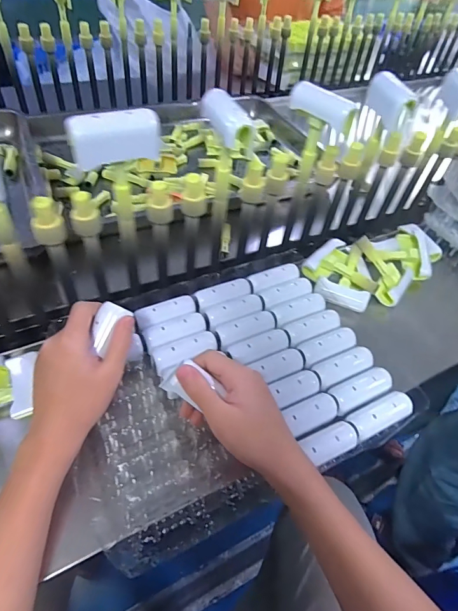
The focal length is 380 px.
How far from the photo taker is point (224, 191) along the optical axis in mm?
443

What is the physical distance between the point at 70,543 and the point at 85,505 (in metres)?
0.031

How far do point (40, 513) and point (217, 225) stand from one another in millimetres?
346

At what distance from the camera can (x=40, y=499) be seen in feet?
1.017

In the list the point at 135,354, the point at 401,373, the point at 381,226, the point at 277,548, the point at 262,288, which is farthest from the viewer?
the point at 401,373

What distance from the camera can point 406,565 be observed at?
0.997 m

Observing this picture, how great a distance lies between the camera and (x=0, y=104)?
79.8 cm

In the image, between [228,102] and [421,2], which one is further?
[421,2]

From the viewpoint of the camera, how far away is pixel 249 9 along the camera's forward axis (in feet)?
4.064

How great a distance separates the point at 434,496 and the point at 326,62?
115.2 centimetres

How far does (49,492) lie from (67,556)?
0.067 meters

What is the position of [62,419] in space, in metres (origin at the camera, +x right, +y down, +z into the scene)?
(-0.143, 0.098, 0.330)

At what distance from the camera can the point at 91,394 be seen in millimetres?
346

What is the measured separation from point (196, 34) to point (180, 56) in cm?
5.7

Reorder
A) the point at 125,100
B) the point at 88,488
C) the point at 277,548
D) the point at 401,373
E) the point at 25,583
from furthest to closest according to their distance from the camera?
1. the point at 125,100
2. the point at 401,373
3. the point at 277,548
4. the point at 88,488
5. the point at 25,583

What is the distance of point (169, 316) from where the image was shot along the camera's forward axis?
1.574ft

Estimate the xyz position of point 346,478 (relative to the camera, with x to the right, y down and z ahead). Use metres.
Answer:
(0.386, 0.564, 1.255)

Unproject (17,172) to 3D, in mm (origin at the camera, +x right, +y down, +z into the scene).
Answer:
(-348, -219, 631)

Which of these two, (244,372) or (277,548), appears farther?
(277,548)

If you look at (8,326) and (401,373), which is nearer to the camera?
(8,326)

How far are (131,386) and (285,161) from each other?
315 millimetres

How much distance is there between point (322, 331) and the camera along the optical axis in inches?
19.02

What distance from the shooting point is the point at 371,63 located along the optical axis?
1145 mm
